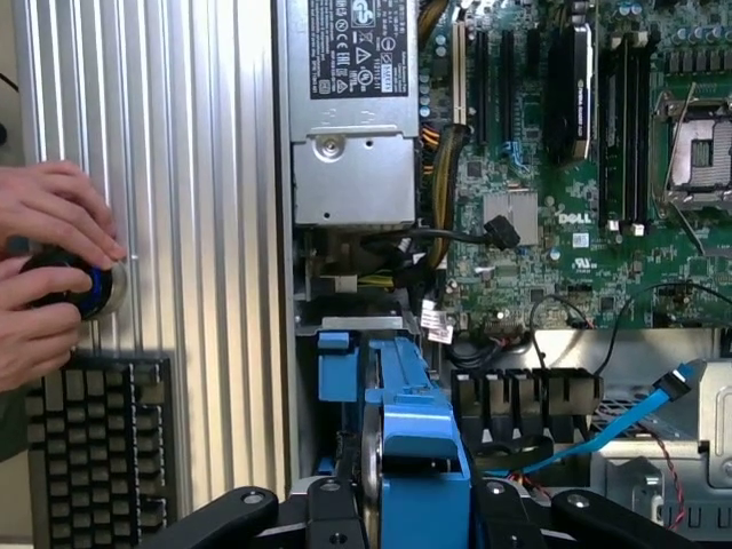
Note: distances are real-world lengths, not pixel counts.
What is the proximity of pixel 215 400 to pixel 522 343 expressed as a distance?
0.936ft

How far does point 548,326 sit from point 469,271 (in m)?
0.082

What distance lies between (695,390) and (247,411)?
35.8 cm

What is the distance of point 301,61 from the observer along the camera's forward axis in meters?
0.229

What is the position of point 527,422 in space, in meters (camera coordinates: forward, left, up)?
(0.309, -0.112, -0.099)

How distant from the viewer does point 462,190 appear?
376mm

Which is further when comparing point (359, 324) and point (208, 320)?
point (208, 320)

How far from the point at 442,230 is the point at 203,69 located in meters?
0.277

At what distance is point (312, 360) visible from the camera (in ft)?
0.876

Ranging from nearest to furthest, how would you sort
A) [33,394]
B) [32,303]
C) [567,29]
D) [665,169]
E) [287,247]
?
[287,247]
[567,29]
[32,303]
[665,169]
[33,394]

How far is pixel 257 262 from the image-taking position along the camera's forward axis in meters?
0.413

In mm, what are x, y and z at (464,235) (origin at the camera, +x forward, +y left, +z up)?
(288, -64, 29)

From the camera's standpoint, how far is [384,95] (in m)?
0.229

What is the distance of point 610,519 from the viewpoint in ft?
0.295

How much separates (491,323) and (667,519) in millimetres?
179

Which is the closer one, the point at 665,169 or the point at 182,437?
the point at 665,169

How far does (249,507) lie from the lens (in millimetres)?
92

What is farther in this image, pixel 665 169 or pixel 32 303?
pixel 665 169

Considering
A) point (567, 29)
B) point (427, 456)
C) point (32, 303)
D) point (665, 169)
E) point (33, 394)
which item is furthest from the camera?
point (33, 394)

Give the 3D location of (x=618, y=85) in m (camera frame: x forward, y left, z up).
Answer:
(0.352, -0.200, 0.154)

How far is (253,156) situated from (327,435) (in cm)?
25.2

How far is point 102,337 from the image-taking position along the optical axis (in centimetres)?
42.2

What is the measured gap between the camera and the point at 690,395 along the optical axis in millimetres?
305
